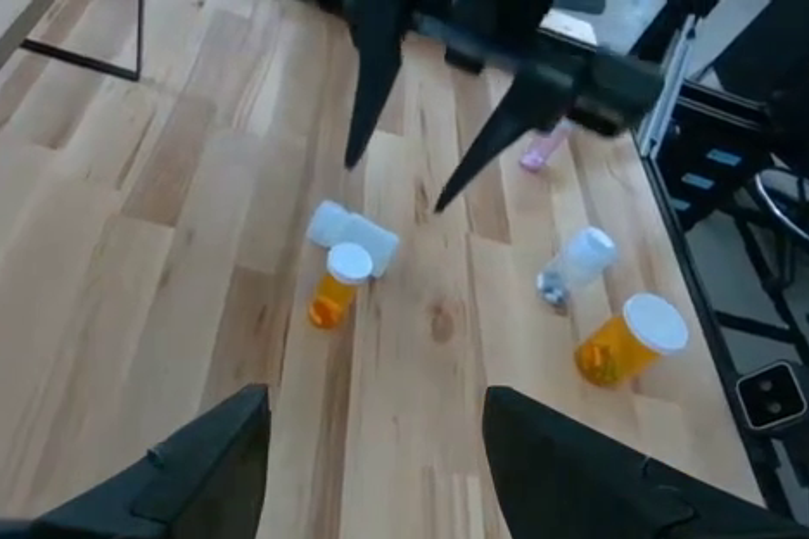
> Should you shift left or right to be lined up with the white cap seen at (654, 320)? Answer in JSON.
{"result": "right"}
> find the forward offset of the small bottle seen at (346, 259) from the fingertips along the tool axis
I need it in cm. No need to be exact. Answer in JSON.
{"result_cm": 22}
> How far must I push the gripper forward so the fingertips line up with the white cap seen at (654, 320)? I need it in cm. No need to be exact. Answer in JSON.
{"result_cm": 25}
> Are you pointing at the small bottle seen at (346, 259) closely enough that the miss is under 5 centimetres? Answer in JSON.
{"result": true}
